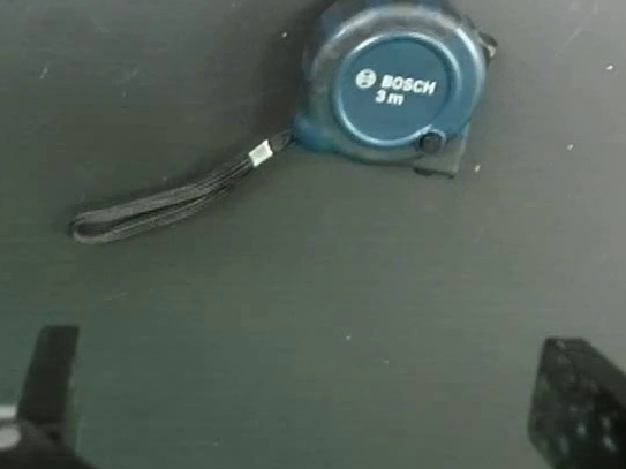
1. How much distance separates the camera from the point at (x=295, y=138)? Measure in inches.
12.2 inches
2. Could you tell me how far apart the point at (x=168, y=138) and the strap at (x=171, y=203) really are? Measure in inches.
1.0 inches
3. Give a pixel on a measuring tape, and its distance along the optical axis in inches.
(x=396, y=61), 11.5 inches
